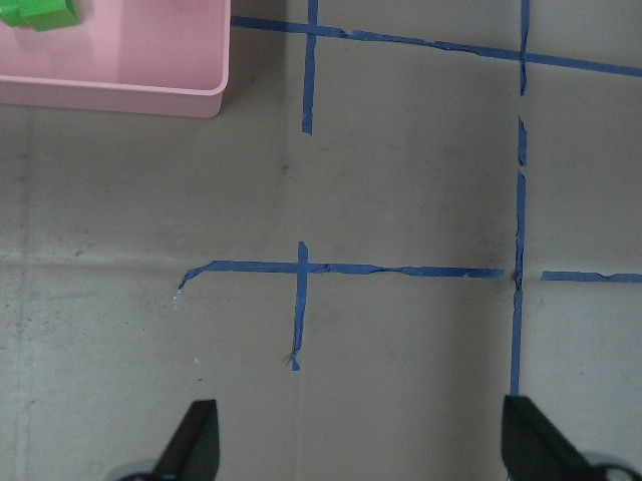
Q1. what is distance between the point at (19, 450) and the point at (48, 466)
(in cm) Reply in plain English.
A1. It comes to 2.9 cm.

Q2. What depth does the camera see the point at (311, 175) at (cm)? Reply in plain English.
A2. Close to 46.7 cm.

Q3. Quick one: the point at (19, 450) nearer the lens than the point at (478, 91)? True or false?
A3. true

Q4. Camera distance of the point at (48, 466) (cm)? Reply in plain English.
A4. Depth: 42.2 cm.

